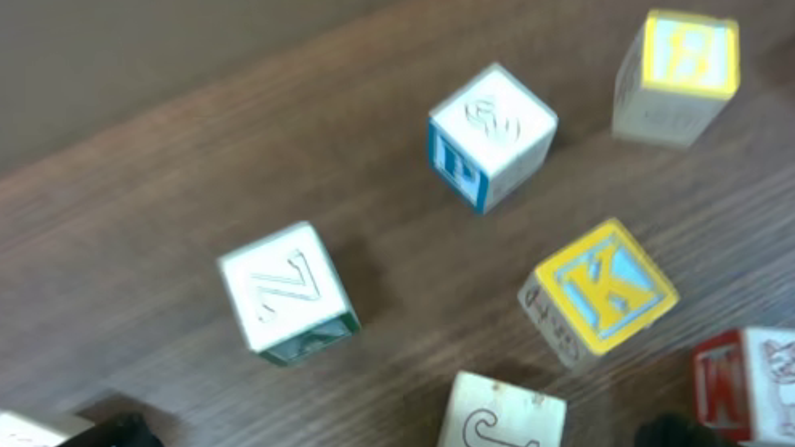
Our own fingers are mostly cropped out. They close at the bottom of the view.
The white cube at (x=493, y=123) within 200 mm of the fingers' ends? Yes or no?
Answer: Yes
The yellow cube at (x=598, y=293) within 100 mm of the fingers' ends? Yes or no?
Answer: Yes
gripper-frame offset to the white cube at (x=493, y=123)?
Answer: 30 mm right; 36 mm up; 99 mm forward
